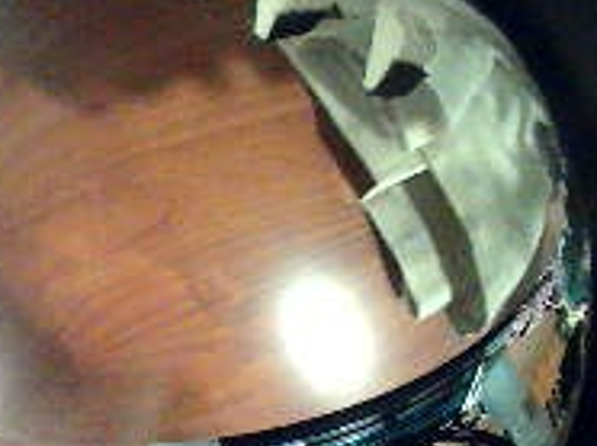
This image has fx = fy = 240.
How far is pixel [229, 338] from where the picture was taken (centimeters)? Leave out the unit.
13.2
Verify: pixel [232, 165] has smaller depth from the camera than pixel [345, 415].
yes
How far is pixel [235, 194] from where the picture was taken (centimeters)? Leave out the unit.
11.9
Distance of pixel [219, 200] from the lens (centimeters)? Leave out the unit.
11.7
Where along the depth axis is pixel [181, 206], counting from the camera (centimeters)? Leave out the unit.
11.1
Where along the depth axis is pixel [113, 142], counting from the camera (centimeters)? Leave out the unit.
9.4
